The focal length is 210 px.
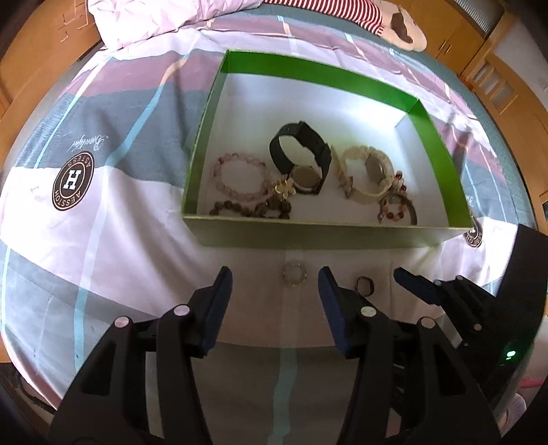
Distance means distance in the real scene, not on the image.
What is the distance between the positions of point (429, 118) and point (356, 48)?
391 millimetres

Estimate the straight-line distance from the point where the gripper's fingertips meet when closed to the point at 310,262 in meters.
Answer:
0.068

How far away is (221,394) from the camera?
0.131m

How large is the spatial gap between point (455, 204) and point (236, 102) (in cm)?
30.5

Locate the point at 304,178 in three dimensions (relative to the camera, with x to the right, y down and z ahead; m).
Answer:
(0.032, -0.041, 0.213)

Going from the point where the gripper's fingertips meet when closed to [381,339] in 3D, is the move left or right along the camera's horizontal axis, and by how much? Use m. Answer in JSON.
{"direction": "right", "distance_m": 0.038}

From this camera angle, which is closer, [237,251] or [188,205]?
[188,205]

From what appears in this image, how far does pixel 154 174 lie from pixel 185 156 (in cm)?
3.8

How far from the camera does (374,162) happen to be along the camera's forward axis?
0.697ft

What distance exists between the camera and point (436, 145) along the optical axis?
0.206 metres

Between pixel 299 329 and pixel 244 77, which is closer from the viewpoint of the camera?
pixel 299 329

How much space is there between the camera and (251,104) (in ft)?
0.810

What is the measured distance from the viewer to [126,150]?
19.6 cm

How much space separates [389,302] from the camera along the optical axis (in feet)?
0.614

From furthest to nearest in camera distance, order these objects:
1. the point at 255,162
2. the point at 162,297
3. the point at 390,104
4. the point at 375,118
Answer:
the point at 375,118
the point at 390,104
the point at 255,162
the point at 162,297

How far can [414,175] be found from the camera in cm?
25.7

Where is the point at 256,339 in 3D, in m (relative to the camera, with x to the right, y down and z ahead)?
(-0.015, 0.102, 0.157)

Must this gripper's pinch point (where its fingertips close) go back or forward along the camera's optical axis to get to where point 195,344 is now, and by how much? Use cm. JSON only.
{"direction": "back", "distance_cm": 6.9}

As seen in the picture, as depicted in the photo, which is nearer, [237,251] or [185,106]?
[237,251]

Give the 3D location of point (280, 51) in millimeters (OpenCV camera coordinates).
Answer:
(13, -332, 325)

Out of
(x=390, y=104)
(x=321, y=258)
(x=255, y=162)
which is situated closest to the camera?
(x=321, y=258)

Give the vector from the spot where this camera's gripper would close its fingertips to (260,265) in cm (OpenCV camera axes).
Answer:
(-1.2, 0.6, 5.0)

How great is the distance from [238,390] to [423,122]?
15.33 inches

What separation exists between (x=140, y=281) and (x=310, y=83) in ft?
0.965

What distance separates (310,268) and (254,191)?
0.295 feet

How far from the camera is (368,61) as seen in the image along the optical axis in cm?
39.1

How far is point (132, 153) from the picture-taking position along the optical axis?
19.7 centimetres
